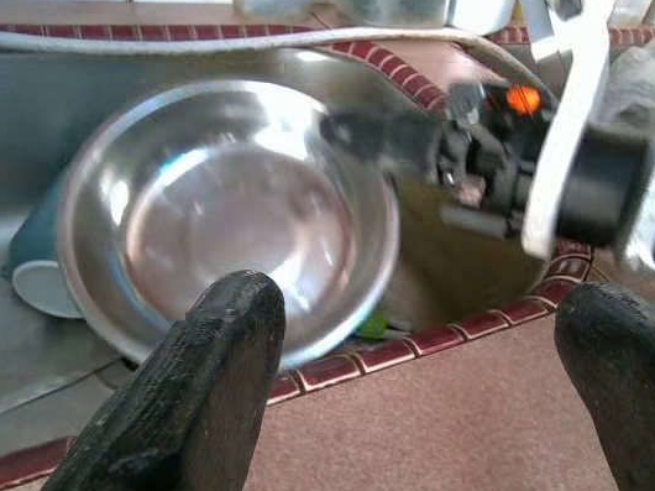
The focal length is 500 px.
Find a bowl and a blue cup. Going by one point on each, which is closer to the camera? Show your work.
Bowl: pixel (214, 179), depth ≈ 26.2 cm
Blue cup: pixel (32, 270), depth ≈ 30.3 cm
Depths: 26.2 < 30.3
Closer: bowl
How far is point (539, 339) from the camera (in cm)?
17.3
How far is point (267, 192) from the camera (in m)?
0.264
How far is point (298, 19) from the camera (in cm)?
41.4
